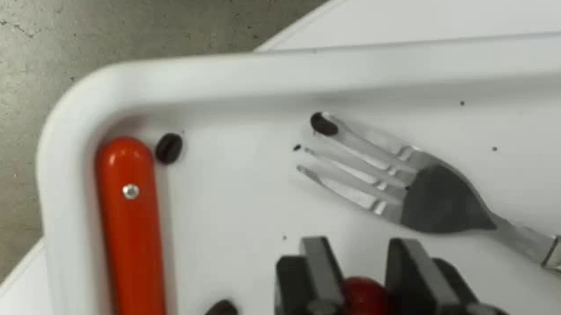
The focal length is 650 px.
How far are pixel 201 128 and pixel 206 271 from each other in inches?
1.84

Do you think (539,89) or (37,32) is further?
(37,32)

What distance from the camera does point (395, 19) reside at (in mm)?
220

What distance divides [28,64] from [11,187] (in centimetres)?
17.6

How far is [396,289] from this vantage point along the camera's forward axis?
0.530 feet

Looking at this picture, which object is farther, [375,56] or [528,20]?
[528,20]

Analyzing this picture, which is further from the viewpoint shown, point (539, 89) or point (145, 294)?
point (539, 89)

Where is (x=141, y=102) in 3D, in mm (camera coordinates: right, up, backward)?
(-39, 15, -180)

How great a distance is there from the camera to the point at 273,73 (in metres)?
0.185

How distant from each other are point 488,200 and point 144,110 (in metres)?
0.120

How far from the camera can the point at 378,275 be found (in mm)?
221

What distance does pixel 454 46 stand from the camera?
0.639 ft

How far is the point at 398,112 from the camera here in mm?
215

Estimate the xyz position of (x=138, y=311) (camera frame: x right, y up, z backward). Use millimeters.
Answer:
(-44, -48, -196)

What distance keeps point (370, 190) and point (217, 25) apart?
748 mm

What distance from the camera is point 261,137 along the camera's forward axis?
20.8 centimetres

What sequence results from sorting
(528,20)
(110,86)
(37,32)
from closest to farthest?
(110,86) → (528,20) → (37,32)

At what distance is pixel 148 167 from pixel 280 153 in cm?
4.3

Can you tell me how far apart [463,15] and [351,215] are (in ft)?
0.247

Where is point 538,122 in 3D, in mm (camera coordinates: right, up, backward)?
(86, 11, -226)

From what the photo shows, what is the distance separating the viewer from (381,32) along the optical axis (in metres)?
0.219

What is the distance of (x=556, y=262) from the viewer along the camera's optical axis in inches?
8.80

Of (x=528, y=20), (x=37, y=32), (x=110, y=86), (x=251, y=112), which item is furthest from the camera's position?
(x=37, y=32)
